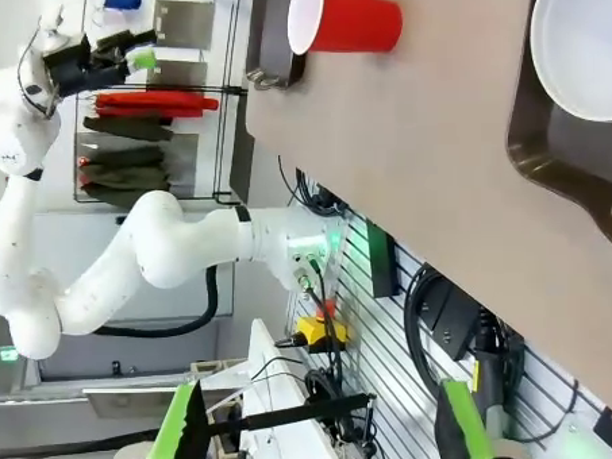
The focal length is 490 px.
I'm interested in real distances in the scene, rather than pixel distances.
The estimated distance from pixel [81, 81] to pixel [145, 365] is 441.0 centimeters.
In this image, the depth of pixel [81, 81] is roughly 67.2 centimeters.
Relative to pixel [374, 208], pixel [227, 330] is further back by 395.7 centimeters.
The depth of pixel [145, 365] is 459.2 centimeters.
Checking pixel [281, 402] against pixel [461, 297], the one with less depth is pixel [461, 297].
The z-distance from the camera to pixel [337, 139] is 68.2 centimeters.
